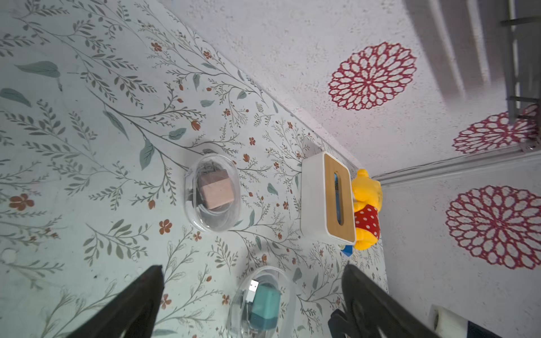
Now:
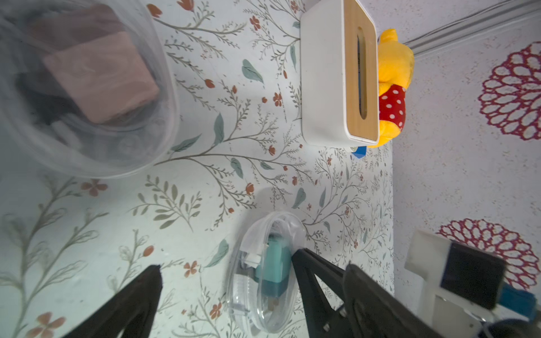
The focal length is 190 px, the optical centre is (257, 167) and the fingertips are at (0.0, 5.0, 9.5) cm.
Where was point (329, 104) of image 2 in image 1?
[317, 212]
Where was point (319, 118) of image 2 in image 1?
[311, 220]
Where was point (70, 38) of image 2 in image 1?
[213, 180]
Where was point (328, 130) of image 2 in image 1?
[317, 229]
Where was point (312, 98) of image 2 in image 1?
[307, 207]
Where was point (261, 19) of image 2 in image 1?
[279, 163]
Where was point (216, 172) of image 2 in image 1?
[247, 242]
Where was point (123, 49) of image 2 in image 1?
[226, 184]
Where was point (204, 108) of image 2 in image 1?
[247, 206]
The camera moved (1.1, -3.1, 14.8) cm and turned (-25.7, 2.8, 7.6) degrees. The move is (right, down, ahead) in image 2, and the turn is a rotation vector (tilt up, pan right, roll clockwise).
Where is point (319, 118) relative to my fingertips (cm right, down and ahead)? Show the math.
Same point in image 1: (311, 220)
Lens distortion: small
Without the rotation = (311, 220) rotated by (25.7, -2.8, -7.6) degrees = (301, 126)
Shift in x = 301 − 319 = -18 px
Pixels from centre = 301 − 257 = 44 px
Depth = (focal length × move right − pixels from centre × move ahead) / shift = (190 × 1.1 − 44 × 14.8) / (-18) = (209 − 651.2) / (-18) = -442.2 / (-18) = 24.6 cm
Right of the camera ≈ 8.0 cm
Down from the camera ≈ -6.0 cm
Offset = (right, down, depth) − fingertips = (8.0, -6.0, 24.6) − (0.0, 5.0, 9.5) = (8.0, -11.0, 15.1) cm
Between the fingers? no
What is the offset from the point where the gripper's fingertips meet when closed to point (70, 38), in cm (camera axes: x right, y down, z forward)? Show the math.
Same point in image 1: (213, 180)
Lens distortion: small
Without the rotation = (213, 180) rotated by (25.7, -2.8, -7.6) degrees = (196, 98)
Shift in x = 196 − 70 = 126 px
Pixels from centre = 196 − 257 = -61 px
Depth = (focal length × move right − pixels from centre × move ahead) / shift = (190 × 1.1 − (-61) × 14.8) / 126 = (209 − (-902.8)) / 126 = 1111.8 / 126 = 8.8 cm
Right of the camera ≈ -8.7 cm
Down from the camera ≈ -5.7 cm
Offset = (right, down, depth) − fingertips = (-8.7, -5.7, 8.8) − (0.0, 5.0, 9.5) = (-8.7, -10.7, -0.7) cm
Between the fingers? no
